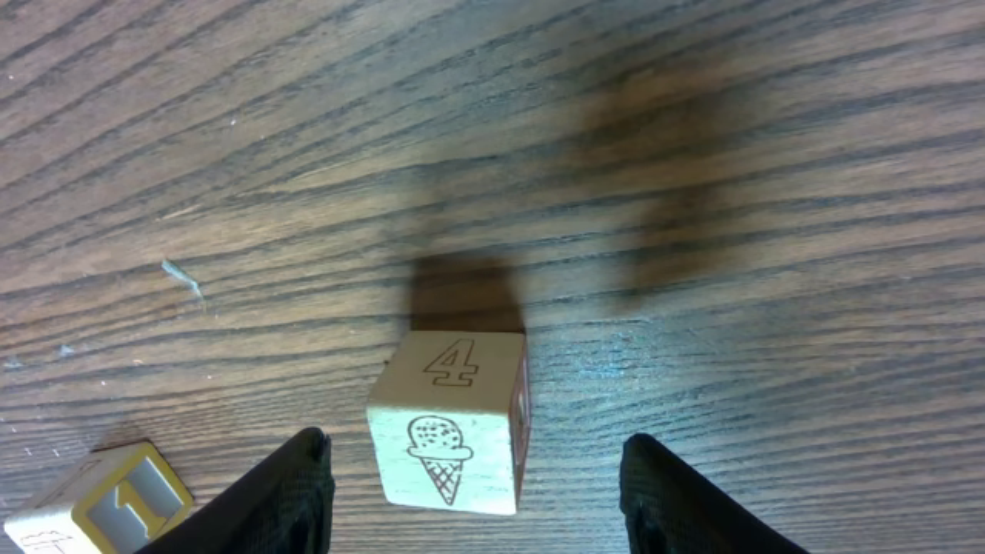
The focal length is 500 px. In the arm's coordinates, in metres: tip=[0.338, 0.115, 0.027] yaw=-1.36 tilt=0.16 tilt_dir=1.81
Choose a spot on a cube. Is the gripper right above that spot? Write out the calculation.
Cube: pixel (448, 416)
Going straight down, the gripper lands at: (490, 444)
Gap right in the picture ≈ -0.008 m
Gap up in the picture ≈ 0.006 m
Picture right, in the arm's axes = (cos(yaw), sin(yaw)) = (cos(-1.36), sin(-1.36)) = (0.209, -0.978)
Picture up, in the arm's axes = (-sin(yaw), cos(yaw)) = (0.978, 0.209)
Move = gap right * picture right + gap up * picture up = -0.008 * (0.209, -0.978) + 0.006 * (0.978, 0.209) = (0.004, 0.009) m
Goal = tip + move = (0.338, 0.115) + (0.004, 0.009) = (0.342, 0.124) m
Length of the move = sqrt(0.004^2 + 0.009^2) = 0.010 m
Lined up (within 0.02 m)? 0.010 < 0.02, so yes
